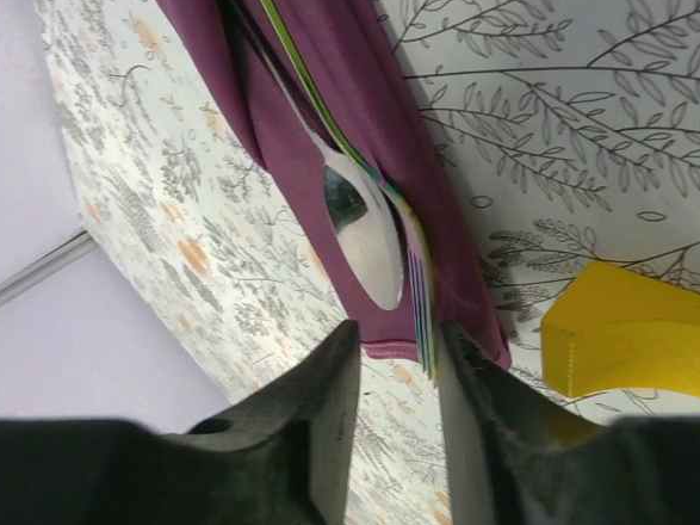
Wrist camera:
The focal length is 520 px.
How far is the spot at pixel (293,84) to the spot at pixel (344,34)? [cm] 3.3 centimeters
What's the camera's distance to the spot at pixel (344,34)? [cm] 12.7 centimeters
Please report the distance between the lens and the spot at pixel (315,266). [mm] 266 millimeters
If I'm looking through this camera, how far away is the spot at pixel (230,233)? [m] 0.336 meters
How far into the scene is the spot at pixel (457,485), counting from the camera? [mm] 102 millimeters
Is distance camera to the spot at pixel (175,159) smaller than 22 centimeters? nope
